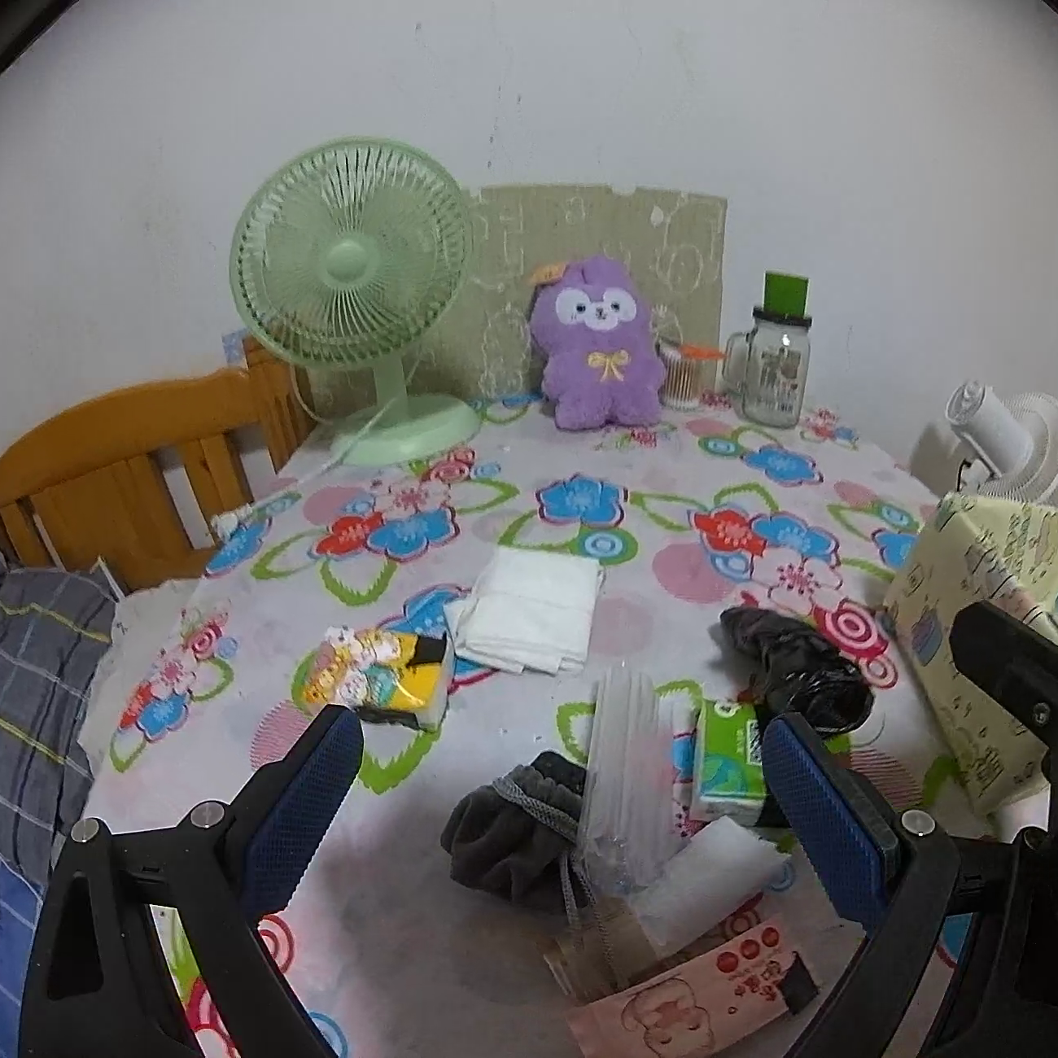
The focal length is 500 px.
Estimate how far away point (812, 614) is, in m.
0.297
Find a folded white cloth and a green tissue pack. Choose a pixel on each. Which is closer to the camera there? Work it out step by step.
Folded white cloth: pixel (535, 607), depth ≈ 27.6 cm
Green tissue pack: pixel (730, 762), depth ≈ 19.2 cm
Comparison: 19.2 < 27.6
Closer: green tissue pack
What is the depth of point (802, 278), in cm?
45.2
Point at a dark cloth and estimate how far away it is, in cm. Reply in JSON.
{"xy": [510, 831], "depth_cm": 16.6}
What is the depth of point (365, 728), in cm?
23.8
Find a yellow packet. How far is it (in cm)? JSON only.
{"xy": [380, 672], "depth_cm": 23.7}
